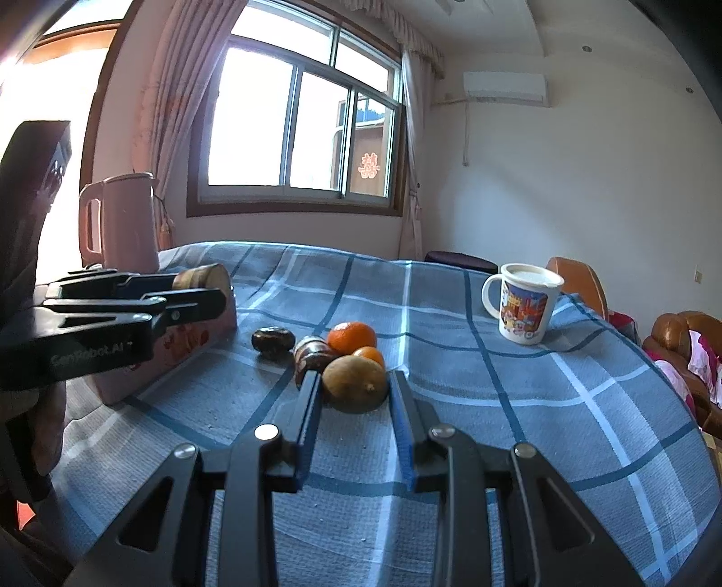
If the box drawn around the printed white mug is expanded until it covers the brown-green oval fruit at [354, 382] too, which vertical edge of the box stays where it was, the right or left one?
right
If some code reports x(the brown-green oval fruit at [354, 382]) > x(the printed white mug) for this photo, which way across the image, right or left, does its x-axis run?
left
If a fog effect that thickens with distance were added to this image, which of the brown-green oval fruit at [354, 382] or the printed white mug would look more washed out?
the printed white mug
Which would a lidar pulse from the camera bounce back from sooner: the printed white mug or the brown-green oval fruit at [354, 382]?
the brown-green oval fruit
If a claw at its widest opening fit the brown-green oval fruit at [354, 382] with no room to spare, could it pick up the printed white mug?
no
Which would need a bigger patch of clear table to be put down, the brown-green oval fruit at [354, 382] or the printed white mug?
the printed white mug
